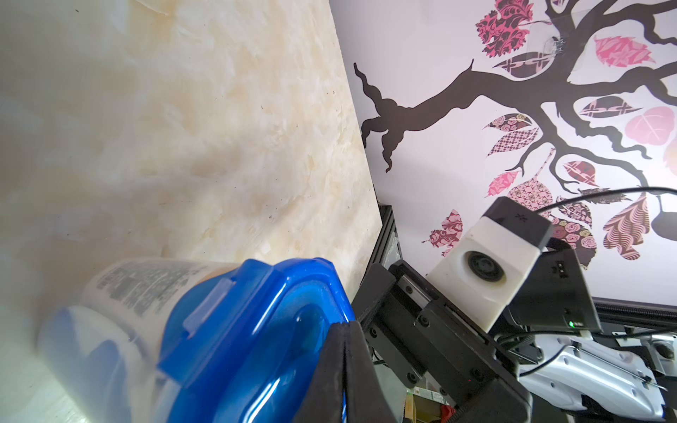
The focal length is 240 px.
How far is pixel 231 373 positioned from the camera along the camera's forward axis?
2.50 inches

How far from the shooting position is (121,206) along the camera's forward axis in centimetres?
15.5

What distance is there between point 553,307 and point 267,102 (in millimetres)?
330

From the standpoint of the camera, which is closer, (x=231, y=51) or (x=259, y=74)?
(x=231, y=51)

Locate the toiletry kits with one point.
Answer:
[146,282]

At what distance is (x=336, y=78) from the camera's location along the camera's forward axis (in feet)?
1.42

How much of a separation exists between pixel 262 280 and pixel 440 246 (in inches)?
28.19

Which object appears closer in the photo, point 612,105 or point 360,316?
point 360,316

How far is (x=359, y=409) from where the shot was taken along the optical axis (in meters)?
0.06

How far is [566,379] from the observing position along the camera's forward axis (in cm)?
26.9

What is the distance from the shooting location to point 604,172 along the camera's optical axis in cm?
46.5

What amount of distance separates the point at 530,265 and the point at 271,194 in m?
0.24

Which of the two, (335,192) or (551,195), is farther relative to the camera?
(551,195)

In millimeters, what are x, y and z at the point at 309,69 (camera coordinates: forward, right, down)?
(355, -47, -187)

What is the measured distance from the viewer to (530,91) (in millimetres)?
447

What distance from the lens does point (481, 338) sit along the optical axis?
0.17 m

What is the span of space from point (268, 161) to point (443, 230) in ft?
1.85

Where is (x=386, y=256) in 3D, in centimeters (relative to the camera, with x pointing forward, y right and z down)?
(63.1, 12.3, 13.4)
